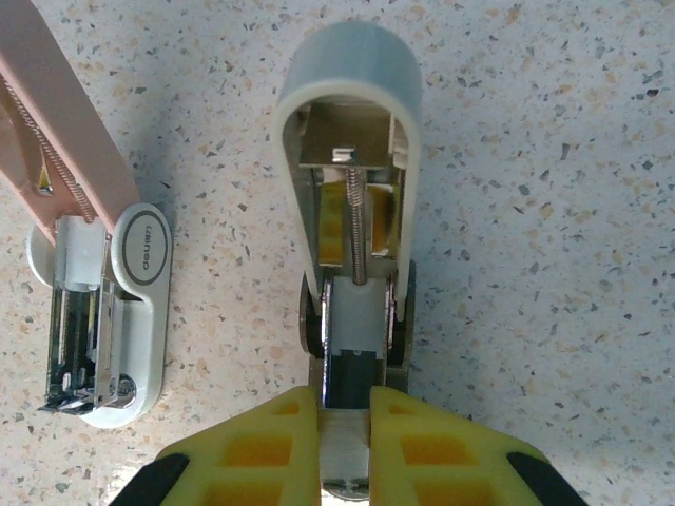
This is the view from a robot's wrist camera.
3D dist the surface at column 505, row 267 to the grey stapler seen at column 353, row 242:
5.4 cm
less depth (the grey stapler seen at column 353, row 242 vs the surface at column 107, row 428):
the grey stapler seen at column 353, row 242
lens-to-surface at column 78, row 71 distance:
13.6 cm
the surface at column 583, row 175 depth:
11.4 cm
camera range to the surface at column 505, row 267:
11.6 cm
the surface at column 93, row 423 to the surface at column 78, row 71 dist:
11.3 cm
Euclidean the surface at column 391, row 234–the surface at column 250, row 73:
8.0 cm
